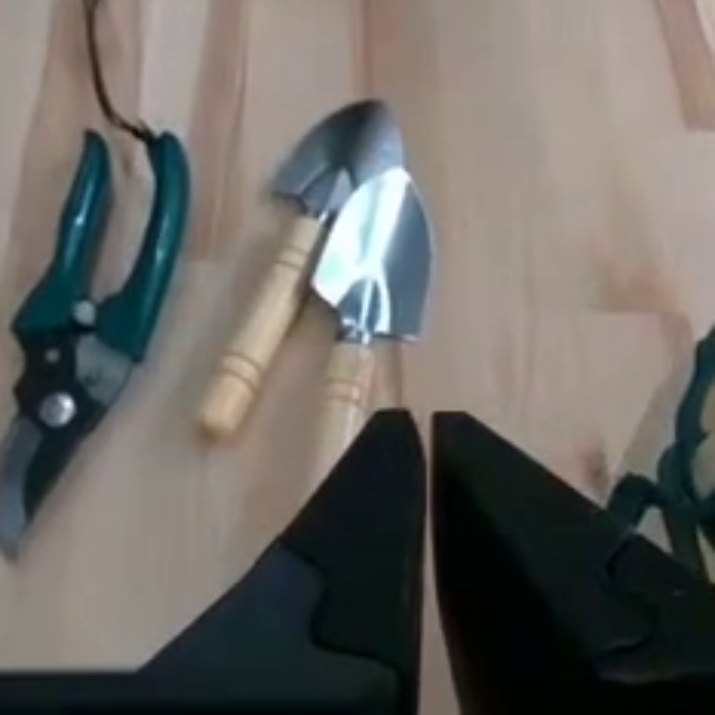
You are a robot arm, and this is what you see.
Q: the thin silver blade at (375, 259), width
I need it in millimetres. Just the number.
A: 43
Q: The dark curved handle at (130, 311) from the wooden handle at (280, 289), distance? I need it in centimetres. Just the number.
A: 5.5
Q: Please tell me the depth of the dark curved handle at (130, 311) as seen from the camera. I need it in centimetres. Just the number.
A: 34.7
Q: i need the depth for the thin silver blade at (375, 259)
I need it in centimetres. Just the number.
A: 37.2
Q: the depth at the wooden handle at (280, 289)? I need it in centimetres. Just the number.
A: 36.7
